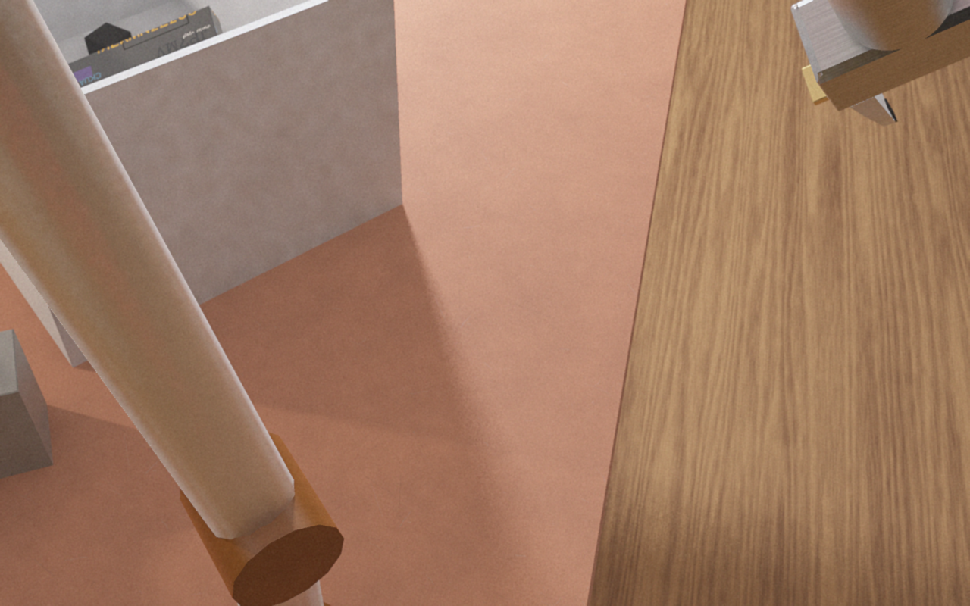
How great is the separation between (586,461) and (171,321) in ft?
1.451

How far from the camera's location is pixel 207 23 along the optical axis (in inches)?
34.12

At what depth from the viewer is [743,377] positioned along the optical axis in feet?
5.743

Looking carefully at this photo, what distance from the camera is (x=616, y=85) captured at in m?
1.066

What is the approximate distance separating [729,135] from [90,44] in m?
1.413

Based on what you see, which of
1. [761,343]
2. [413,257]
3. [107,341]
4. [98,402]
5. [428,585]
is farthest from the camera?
[761,343]

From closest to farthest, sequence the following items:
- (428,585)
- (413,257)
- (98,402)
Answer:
(428,585) < (98,402) < (413,257)

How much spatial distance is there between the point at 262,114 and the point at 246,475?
1.277 feet

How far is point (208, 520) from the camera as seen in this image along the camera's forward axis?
483mm

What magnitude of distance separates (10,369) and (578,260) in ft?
1.433

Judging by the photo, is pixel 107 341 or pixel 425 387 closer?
pixel 107 341

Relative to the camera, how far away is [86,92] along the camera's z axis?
26.85 inches

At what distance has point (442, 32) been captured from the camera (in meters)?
1.119

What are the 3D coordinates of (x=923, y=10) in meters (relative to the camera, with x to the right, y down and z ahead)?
(0.190, -0.127, 0.477)

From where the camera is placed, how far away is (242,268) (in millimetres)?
867

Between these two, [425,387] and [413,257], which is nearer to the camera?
[425,387]

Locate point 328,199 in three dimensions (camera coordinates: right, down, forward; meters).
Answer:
(-0.126, -0.083, 0.881)

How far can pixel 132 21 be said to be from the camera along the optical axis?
1.114 m

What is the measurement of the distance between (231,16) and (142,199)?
34.8 centimetres

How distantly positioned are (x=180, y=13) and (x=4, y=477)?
0.563 meters

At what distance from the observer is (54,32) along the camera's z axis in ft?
3.536

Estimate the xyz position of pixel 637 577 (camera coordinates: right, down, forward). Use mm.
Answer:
(210, 378, 1508)

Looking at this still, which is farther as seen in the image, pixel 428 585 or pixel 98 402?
pixel 98 402
